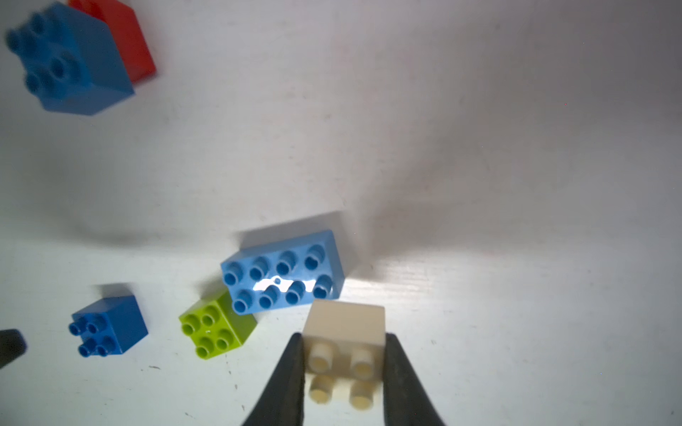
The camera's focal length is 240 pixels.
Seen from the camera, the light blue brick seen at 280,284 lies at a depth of 13.2 centimeters.
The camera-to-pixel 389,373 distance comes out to 7.8 centimeters.
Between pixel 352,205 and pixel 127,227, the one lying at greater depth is pixel 127,227.
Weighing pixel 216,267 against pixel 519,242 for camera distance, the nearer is pixel 519,242.
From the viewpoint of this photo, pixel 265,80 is 12.5 centimeters away.
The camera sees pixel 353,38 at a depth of 11.5 centimeters.
